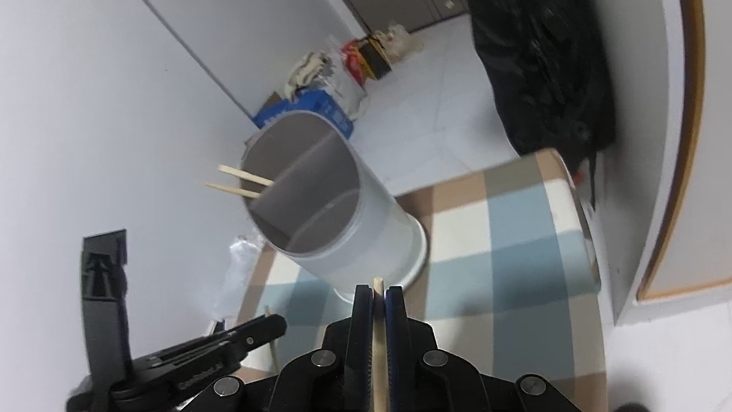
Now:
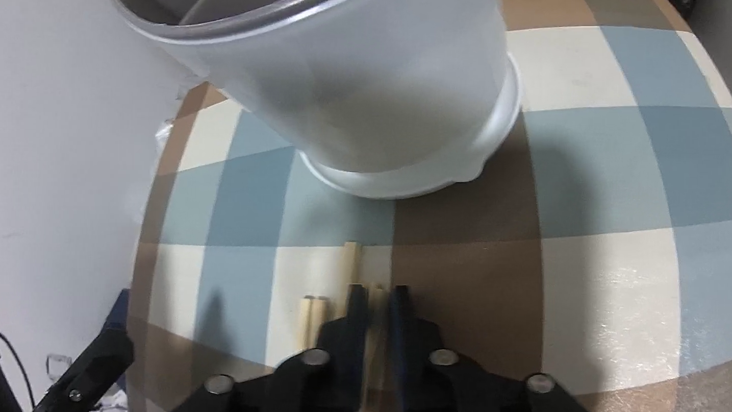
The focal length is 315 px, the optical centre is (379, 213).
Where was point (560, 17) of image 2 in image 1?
[466, 197]
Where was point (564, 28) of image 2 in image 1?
[465, 206]
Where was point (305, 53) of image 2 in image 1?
[320, 265]
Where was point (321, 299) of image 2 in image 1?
hidden
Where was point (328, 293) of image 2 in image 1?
hidden
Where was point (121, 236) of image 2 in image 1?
[194, 325]
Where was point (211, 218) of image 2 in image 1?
[286, 314]
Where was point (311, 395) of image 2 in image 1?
on the gripper
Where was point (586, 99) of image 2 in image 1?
[463, 252]
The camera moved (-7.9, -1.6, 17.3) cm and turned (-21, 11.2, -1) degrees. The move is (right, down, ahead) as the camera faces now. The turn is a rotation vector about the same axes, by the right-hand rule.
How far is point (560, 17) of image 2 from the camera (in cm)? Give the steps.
Same point in image 1: (466, 197)
Lens distortion: too large to triangulate
Estimated depth ≈ 14.1 cm
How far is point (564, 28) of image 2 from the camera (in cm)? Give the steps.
Same point in image 1: (465, 206)
Lens distortion: too large to triangulate
Estimated depth ≈ 13.7 cm
